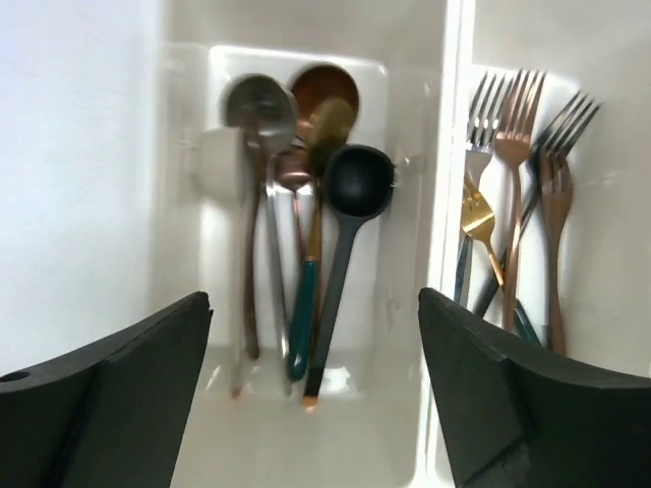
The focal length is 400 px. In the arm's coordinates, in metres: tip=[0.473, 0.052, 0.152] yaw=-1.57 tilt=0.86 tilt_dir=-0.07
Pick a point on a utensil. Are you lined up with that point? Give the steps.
Utensil: at (358, 178)
Going straight down, the gripper lands at: (305, 274)
Error right in the picture: about 0.034 m
Error up in the picture: about 0.061 m
Picture right, in the arm's axes = (cos(yaw), sin(yaw)) = (cos(-1.57), sin(-1.57)) = (0.001, -1.000)
Picture up, in the arm's axes = (-sin(yaw), cos(yaw)) = (1.000, 0.001)
Move = error right * picture right + error up * picture up = 0.034 * (0.001, -1.000) + 0.061 * (1.000, 0.001) = (0.061, -0.034) m
Goal = tip + move = (0.473, 0.052) + (0.061, -0.034) = (0.534, 0.018) m
Distance to move = sqrt(0.061^2 + (-0.034)^2) = 0.070 m
Lined up (within 0.02 m)? 0.070 >= 0.02, so no
